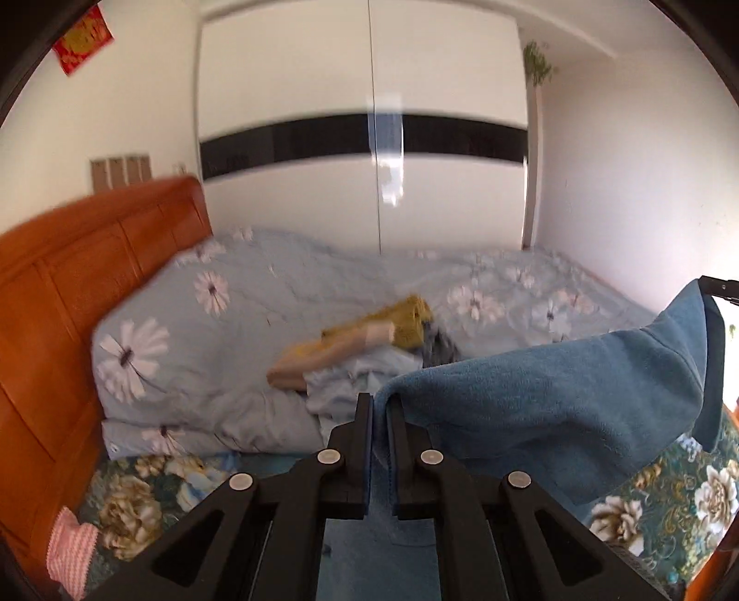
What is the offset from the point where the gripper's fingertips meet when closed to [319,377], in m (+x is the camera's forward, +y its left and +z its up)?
(0.423, 0.101, -0.089)

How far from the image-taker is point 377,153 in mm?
1353

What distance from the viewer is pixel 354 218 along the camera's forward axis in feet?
4.907

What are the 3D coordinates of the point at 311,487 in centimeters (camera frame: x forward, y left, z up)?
(6.3, 1.5, -4.4)

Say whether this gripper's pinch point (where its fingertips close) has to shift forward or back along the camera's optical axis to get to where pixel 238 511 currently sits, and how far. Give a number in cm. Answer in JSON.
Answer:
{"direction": "back", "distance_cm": 7.9}

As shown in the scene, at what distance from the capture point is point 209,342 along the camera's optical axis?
0.626 meters

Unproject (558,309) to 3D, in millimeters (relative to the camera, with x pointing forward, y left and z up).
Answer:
(838, -653, 24)

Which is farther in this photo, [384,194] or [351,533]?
[384,194]

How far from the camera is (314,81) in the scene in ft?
3.600

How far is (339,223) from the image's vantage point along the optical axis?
1.495m

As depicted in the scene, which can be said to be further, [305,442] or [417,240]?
[417,240]

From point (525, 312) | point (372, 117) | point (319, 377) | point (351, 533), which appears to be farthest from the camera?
point (372, 117)

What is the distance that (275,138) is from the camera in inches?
48.55

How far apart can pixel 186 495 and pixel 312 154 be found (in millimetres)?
1517

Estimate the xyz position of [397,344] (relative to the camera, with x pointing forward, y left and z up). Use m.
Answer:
(0.572, -0.054, -0.058)

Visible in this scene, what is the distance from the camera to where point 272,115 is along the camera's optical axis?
116.3cm

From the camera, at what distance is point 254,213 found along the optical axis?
1399mm

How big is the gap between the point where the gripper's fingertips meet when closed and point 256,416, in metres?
0.483

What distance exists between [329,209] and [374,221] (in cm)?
25.7

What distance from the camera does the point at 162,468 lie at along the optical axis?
426 millimetres

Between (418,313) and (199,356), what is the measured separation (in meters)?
0.523

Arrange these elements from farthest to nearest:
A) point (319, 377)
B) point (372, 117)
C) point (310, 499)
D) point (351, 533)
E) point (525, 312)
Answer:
point (372, 117) → point (525, 312) → point (319, 377) → point (351, 533) → point (310, 499)

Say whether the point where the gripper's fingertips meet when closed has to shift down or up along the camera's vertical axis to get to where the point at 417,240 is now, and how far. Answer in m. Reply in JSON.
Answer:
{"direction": "up", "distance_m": 0.474}

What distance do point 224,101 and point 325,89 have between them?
557mm

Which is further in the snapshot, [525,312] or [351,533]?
[525,312]

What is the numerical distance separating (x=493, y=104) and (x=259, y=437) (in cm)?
189.8

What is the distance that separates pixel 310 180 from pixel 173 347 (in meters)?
1.155
